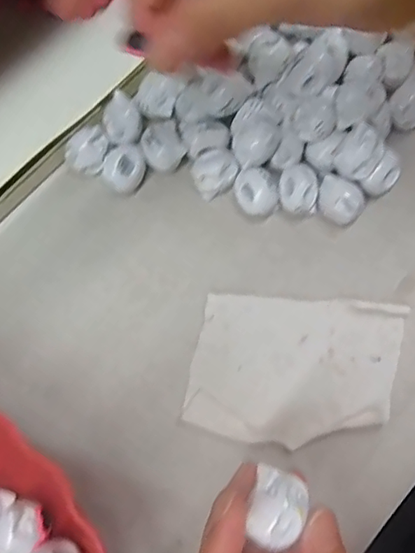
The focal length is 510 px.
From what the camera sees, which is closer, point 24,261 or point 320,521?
point 320,521

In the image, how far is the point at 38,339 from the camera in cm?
27.4

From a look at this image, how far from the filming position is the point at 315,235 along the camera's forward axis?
274mm

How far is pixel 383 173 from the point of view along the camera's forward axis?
0.878ft

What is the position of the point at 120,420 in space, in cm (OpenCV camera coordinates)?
(-4.3, 7.2, 25.7)

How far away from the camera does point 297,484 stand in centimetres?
17.9

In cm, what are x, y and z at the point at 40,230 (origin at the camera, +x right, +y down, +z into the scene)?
(-9.0, -2.5, 28.8)

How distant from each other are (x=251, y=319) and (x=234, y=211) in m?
0.061

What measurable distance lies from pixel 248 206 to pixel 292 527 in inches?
6.33

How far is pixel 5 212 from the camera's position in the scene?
290mm

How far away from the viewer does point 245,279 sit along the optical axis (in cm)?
27.1

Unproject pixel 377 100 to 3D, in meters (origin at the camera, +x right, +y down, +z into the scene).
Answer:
(0.085, -0.088, 0.255)

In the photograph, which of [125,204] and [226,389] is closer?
[226,389]

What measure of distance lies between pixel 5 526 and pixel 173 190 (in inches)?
7.19

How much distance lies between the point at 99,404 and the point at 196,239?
3.92 inches

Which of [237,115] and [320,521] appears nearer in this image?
[320,521]

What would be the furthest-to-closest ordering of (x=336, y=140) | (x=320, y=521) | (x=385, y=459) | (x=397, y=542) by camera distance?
(x=397, y=542)
(x=336, y=140)
(x=385, y=459)
(x=320, y=521)

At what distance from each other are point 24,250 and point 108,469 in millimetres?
124

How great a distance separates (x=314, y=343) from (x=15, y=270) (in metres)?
0.163

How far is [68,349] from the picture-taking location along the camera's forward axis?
27.1cm

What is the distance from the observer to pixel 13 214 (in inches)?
11.40

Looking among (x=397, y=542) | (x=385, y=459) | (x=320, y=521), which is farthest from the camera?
(x=397, y=542)

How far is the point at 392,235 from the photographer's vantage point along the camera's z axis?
27.1cm
